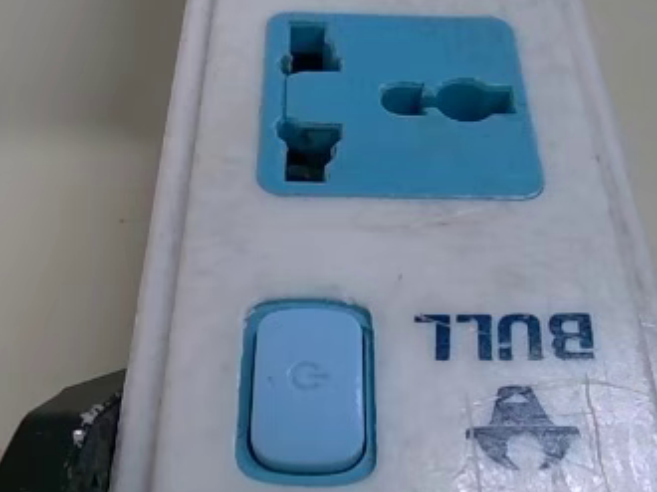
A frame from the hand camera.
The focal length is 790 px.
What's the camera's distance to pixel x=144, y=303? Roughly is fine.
8 cm
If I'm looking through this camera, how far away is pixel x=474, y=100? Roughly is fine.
10 cm
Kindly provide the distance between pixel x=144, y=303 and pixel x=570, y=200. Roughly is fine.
5 cm
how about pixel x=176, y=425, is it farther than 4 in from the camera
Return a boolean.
false
